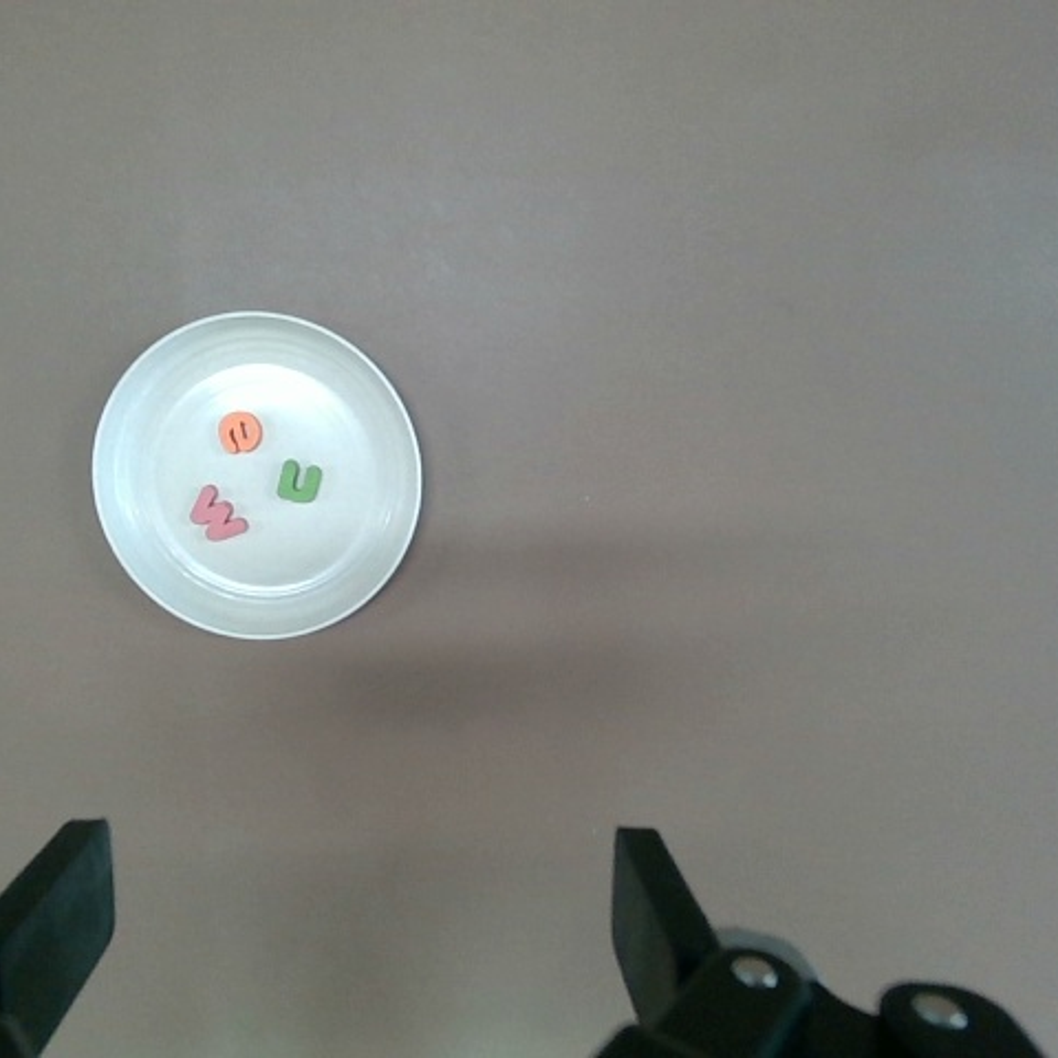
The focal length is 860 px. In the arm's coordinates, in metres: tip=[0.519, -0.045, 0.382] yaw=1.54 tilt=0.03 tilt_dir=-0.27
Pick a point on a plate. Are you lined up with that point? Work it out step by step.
Plate: pixel (256, 452)
Where the gripper would land: (407, 543)
Gap right in the picture ≈ -0.094 m
Gap up in the picture ≈ 0.055 m
Picture right, in the arm's axes = (cos(yaw), sin(yaw)) = (cos(1.54), sin(1.54)) = (0.031, 1.000)
Picture up, in the arm's axes = (-sin(yaw), cos(yaw)) = (-1.000, 0.031)
Move = gap right × picture right + gap up × picture up = -0.094 × (0.031, 1.000) + 0.055 × (-1.000, 0.031) = (-0.058, -0.092) m
Goal = tip + move = (0.519, -0.045) + (-0.058, -0.092) = (0.461, -0.137) m
Length of the move = √((-0.058)² + (-0.092)²) = 0.109 m
Lined up (within 0.02 m)? 0.109 ≥ 0.02, so no
